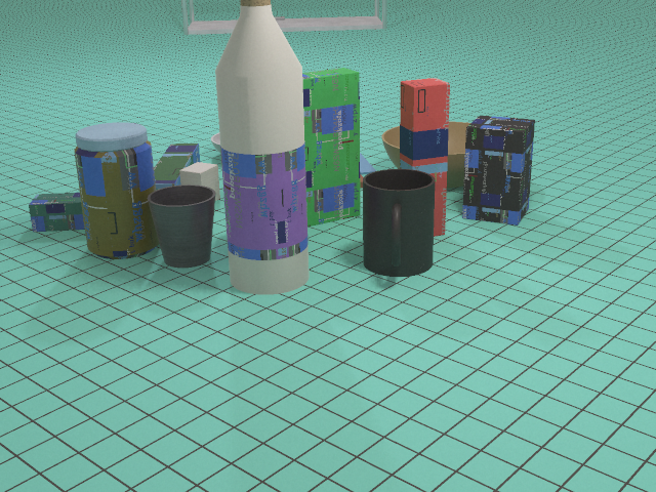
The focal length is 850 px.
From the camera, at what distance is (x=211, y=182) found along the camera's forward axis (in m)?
1.18

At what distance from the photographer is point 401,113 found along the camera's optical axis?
101.5 cm

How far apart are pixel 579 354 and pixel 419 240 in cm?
22.8

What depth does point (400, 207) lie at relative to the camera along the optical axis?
89.8 cm

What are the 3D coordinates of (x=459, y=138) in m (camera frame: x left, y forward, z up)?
(-0.204, 1.316, 0.166)

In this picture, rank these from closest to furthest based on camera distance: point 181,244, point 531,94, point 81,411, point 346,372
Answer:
point 81,411 < point 346,372 < point 181,244 < point 531,94

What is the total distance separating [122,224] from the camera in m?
0.98

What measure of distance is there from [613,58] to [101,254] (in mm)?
1595

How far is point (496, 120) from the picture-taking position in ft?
3.57

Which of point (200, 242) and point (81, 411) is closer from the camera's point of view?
point (81, 411)

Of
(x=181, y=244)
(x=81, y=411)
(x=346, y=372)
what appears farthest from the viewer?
(x=181, y=244)

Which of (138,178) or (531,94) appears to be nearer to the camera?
(138,178)

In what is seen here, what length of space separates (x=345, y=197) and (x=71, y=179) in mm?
462

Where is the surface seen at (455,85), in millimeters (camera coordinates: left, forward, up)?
(-284, 1891, 357)

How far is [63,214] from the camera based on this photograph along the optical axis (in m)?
1.09

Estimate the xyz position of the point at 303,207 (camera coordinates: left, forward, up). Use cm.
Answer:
(2.6, 90.1, 4.1)

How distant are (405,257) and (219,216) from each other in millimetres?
309

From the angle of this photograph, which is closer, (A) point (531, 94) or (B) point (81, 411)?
(B) point (81, 411)

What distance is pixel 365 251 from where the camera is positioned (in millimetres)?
961

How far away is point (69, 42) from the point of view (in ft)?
8.54

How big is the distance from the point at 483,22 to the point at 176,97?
4.522 feet

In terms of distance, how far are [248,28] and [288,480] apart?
1.436ft

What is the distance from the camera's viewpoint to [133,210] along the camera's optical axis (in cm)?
98.5
